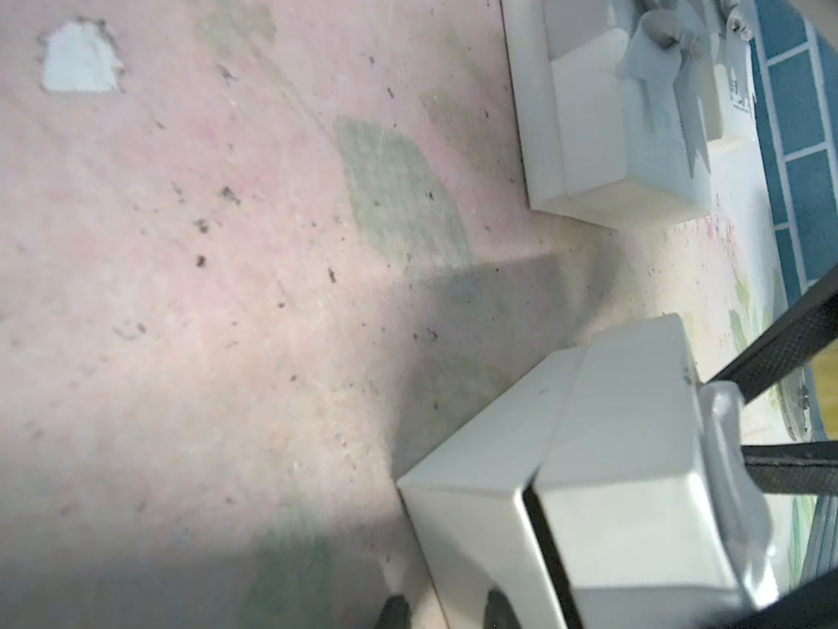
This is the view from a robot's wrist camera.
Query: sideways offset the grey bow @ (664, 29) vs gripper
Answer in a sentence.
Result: It comes to 63 millimetres right.
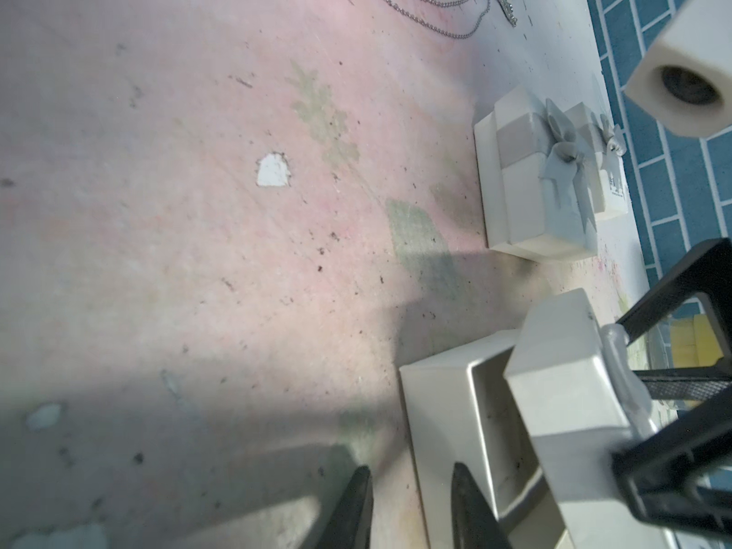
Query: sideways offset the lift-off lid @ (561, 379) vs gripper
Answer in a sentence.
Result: It comes to 37 millimetres right.
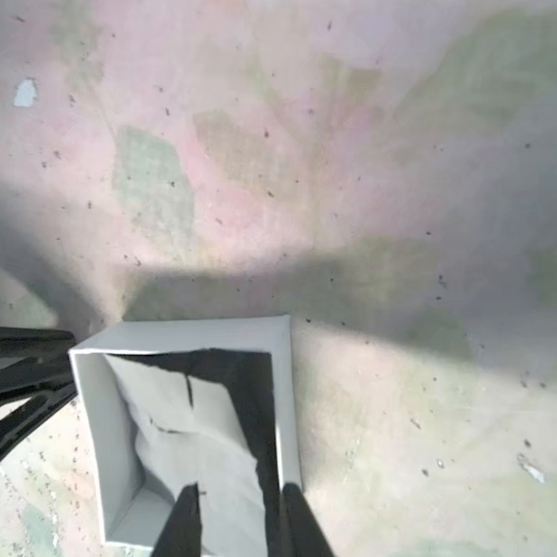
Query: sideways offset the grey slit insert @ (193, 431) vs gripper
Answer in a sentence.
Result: It comes to 13 millimetres left.
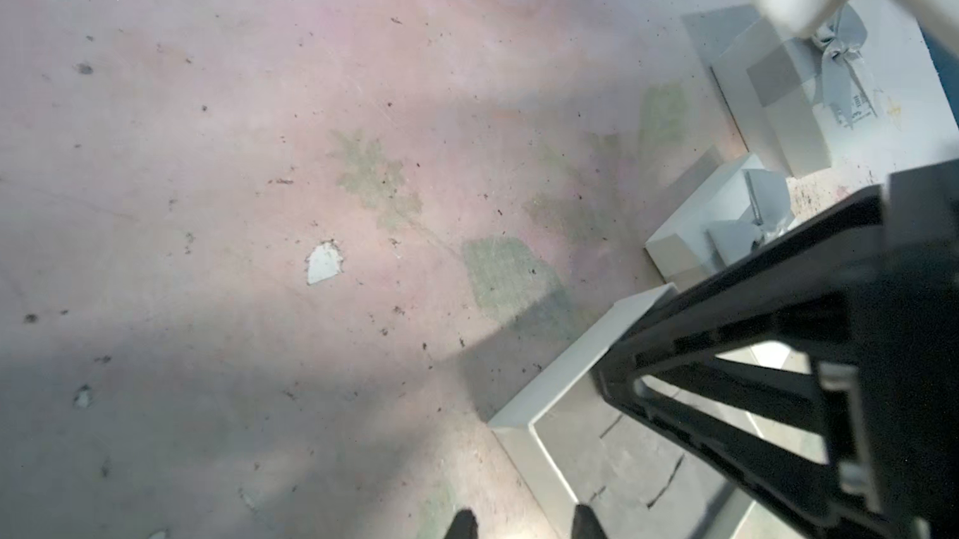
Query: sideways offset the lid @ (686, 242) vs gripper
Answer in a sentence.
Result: It comes to 63 millimetres right.
